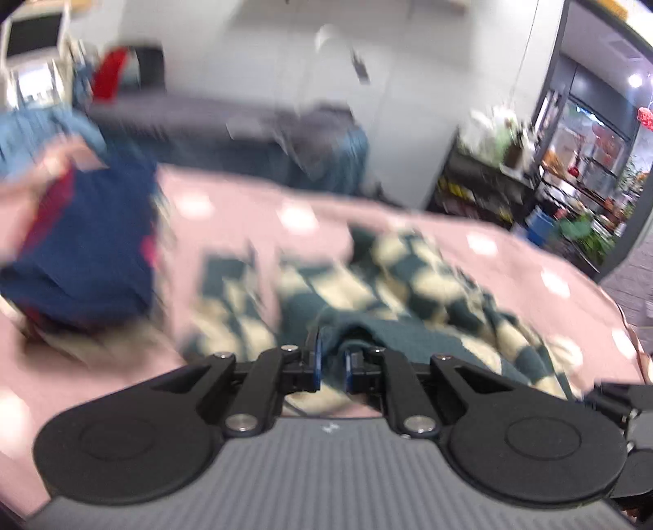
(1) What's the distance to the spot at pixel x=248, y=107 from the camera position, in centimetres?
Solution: 131.3
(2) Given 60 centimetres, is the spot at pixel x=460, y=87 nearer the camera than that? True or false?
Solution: False.
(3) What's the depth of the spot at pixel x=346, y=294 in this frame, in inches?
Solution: 13.1
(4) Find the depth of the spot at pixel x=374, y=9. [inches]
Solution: 42.2
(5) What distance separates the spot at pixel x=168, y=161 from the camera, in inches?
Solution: 40.2
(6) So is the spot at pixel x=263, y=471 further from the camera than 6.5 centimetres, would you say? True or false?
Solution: False.
